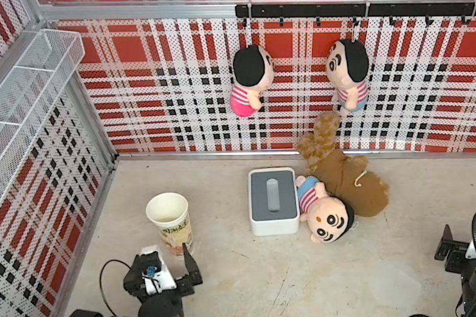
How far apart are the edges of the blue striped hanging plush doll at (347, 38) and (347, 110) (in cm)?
16.1
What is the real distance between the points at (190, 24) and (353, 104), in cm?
42.3
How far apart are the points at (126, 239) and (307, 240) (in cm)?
46.1
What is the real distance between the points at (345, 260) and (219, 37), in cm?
61.6
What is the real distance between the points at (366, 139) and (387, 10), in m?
0.442
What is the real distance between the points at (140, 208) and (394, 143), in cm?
76.9
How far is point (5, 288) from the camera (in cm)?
82.7
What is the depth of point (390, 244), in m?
1.048
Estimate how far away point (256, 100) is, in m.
1.000
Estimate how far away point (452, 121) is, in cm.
120.8
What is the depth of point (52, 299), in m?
0.994
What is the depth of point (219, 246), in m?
1.038
